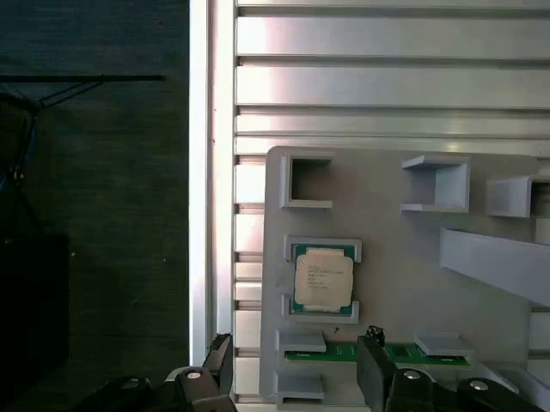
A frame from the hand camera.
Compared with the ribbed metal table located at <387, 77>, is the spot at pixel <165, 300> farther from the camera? Yes.
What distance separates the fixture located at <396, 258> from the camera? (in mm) About 273 millimetres from the camera.
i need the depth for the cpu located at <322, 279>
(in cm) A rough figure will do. Maybe 26 centimetres.
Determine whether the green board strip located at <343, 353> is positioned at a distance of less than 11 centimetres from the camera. No.
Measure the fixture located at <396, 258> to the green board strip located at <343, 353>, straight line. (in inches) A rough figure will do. Just about 3 inches.
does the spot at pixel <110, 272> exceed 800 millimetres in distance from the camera Yes.
